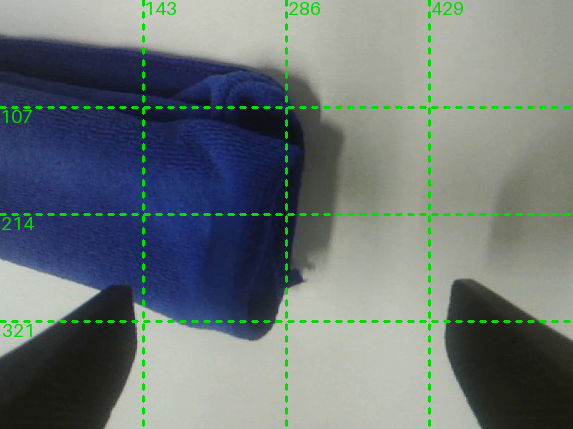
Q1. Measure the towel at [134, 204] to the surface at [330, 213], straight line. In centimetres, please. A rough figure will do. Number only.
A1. 7

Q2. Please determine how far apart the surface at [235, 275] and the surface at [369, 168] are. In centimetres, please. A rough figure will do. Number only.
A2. 6

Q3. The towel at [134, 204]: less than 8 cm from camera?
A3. no

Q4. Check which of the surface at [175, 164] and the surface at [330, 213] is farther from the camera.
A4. surface at [330, 213]

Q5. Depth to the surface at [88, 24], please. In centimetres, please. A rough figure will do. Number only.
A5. 17

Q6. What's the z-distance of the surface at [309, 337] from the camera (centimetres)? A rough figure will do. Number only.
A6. 19

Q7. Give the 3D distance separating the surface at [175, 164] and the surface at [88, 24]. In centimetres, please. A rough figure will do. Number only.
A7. 8

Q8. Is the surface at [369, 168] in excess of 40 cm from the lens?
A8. no

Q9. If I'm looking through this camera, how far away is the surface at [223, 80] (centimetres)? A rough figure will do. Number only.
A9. 15

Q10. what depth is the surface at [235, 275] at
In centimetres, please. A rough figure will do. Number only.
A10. 14

